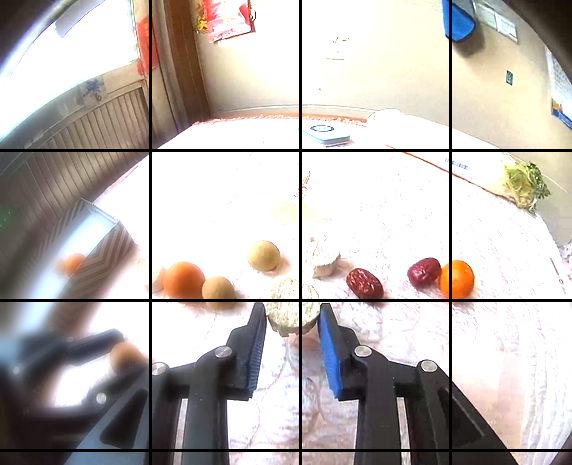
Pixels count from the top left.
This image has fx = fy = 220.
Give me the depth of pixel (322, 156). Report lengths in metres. 0.295 metres.
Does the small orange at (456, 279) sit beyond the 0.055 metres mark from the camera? Yes.
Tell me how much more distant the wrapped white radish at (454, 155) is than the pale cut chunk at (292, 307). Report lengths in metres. 0.111 metres.
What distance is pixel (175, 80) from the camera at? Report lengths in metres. 0.482 metres.
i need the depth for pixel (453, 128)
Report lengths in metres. 0.442 metres.
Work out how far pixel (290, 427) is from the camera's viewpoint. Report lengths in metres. 0.097 metres.
